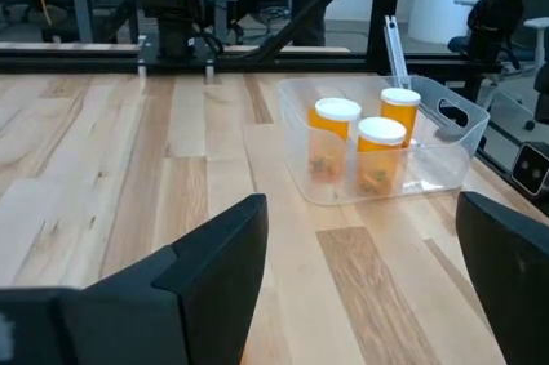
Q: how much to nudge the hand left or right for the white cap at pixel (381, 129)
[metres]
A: Looks like 0.039 m to the right.
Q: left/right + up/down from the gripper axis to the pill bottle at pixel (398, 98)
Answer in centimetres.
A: Go 6.0 cm to the right and 5.2 cm down.
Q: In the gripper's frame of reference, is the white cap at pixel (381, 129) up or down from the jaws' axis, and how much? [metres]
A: In the gripper frame, the vertical correction needed to align with the white cap at pixel (381, 129) is 0.072 m down.
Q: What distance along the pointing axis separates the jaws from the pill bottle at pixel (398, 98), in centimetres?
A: 32.3 cm from the fingertips.
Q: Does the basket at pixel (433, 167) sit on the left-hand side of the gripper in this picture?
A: no
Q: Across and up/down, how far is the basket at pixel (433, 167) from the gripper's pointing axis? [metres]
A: In the tool frame, pointing the fingers straight at the basket at pixel (433, 167) calls for a shift of 0.093 m to the right and 0.113 m down.
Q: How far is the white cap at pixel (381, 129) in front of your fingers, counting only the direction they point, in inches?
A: It's 11.1 in.
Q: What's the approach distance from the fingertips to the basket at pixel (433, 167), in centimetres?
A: Still 28.7 cm.
